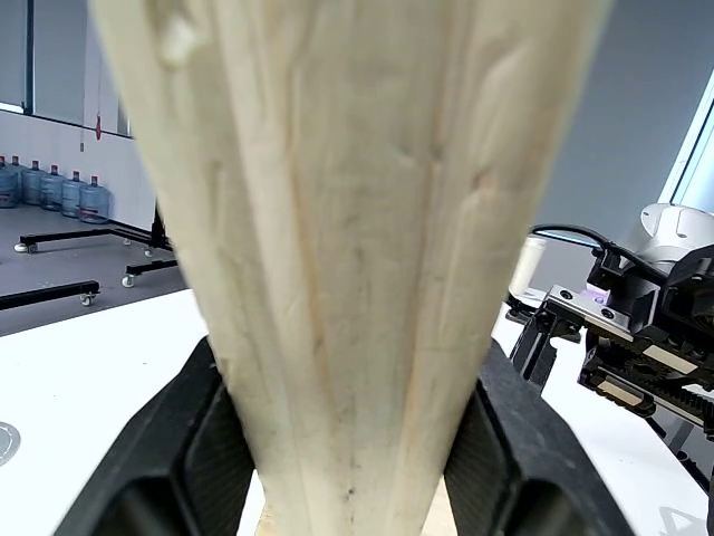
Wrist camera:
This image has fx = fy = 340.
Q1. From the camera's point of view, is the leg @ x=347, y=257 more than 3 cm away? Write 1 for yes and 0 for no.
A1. 1

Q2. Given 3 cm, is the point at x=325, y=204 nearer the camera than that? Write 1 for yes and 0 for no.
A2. 0

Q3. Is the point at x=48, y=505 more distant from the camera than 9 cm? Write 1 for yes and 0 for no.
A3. 1

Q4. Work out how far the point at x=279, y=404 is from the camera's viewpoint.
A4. roughly 6.1 cm

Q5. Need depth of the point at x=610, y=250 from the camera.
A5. roughly 21.1 cm

